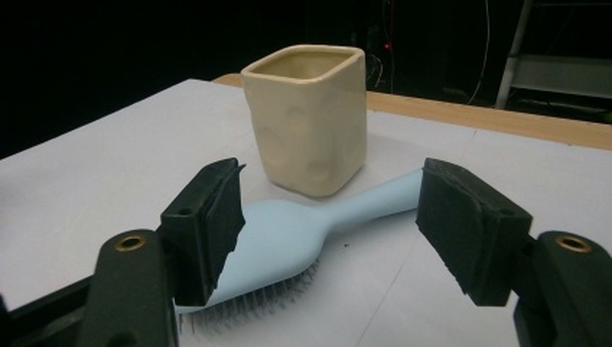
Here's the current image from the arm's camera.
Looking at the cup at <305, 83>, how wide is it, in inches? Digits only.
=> 3.8
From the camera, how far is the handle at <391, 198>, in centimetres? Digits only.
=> 22.9
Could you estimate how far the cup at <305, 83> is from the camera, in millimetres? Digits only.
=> 208
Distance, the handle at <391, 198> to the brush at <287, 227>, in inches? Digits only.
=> 3.2
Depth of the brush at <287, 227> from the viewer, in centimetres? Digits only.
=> 19.8
